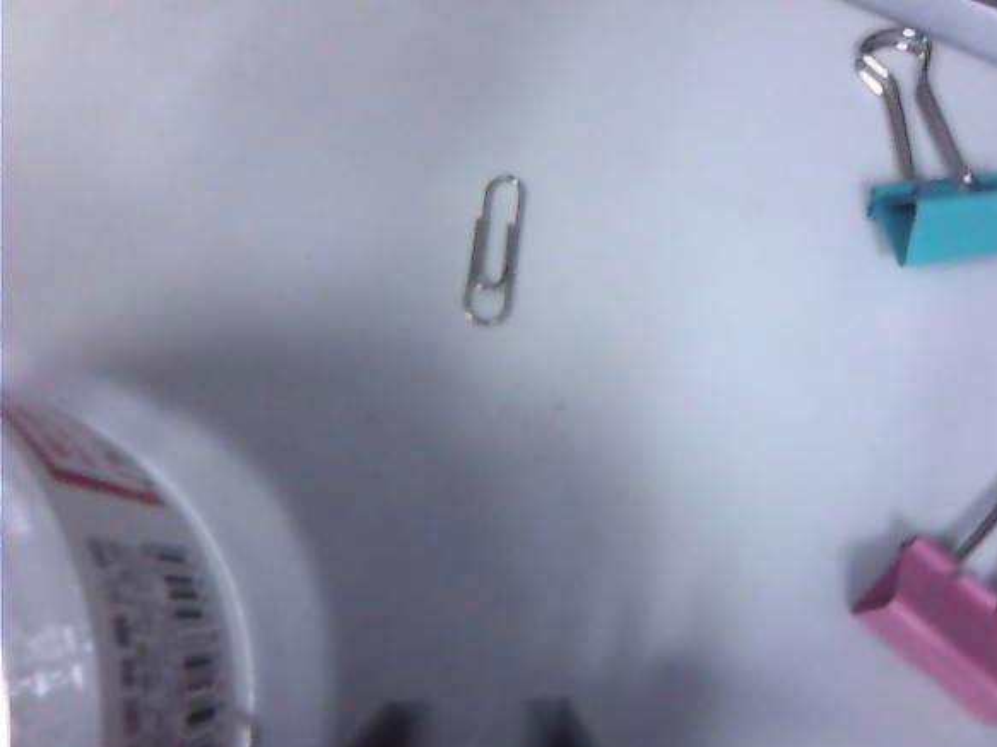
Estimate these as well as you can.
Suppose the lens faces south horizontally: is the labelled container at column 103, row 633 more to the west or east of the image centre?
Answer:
east
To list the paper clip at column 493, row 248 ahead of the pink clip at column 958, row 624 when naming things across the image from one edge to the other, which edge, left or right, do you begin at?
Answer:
left
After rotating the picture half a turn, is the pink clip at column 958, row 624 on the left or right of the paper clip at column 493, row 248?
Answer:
left
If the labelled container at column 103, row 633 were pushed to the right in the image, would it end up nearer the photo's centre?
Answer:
yes
